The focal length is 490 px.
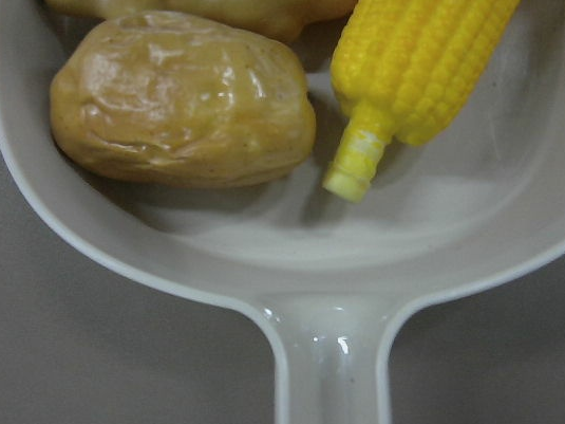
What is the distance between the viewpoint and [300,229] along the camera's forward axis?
19.9 cm

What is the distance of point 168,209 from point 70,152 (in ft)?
0.140

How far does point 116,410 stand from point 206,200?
3.77 inches

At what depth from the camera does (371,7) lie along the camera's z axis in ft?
0.552

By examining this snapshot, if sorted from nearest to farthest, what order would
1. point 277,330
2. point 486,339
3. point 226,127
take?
1. point 277,330
2. point 226,127
3. point 486,339

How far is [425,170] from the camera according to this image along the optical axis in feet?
0.657

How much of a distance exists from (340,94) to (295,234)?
5.8 cm

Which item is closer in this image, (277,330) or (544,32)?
(277,330)

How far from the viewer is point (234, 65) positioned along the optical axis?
16.1cm

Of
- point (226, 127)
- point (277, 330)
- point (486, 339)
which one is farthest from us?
point (486, 339)

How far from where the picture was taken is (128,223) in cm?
18.6

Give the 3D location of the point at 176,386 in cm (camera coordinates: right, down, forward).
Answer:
(-4.4, 7.3, 20.3)

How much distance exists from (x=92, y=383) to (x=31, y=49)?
0.133m

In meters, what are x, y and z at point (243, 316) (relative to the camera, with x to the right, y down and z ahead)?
(-0.016, 0.044, 0.204)

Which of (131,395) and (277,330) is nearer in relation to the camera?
(277,330)

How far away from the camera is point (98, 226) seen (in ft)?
0.544

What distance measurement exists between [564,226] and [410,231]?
60mm

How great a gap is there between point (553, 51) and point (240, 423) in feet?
0.646

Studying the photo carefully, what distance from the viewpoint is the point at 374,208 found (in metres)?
0.199

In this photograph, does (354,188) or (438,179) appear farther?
(438,179)

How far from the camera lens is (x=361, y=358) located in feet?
0.453

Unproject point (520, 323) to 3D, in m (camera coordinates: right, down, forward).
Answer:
(0.097, 0.045, 0.196)

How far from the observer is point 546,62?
19.7cm
